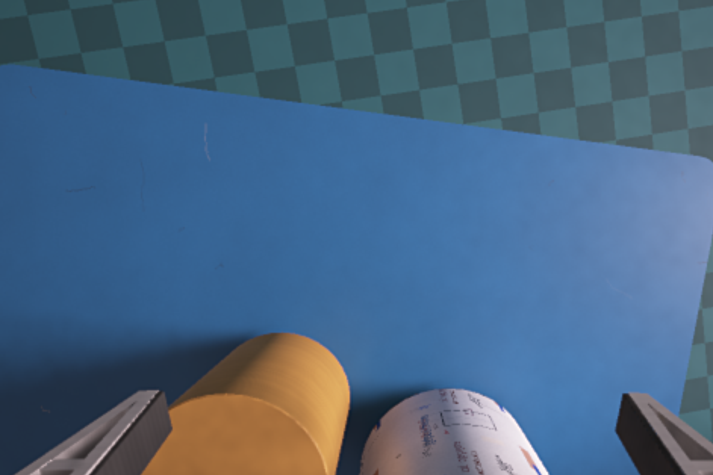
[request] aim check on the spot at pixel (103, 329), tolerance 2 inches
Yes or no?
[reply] No.
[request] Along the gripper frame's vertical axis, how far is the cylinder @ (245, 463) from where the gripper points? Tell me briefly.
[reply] You need 1.2 inches down.
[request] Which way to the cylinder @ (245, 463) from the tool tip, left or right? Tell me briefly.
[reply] I'd say left.
